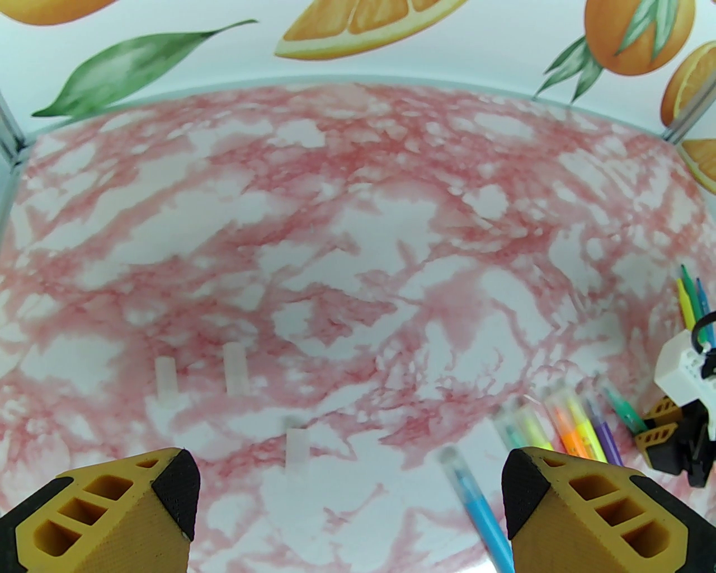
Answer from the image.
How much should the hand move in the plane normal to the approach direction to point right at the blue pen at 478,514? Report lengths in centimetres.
right: 10.0cm, down: 16.0cm

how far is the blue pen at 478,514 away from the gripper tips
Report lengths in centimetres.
approx. 19.7cm

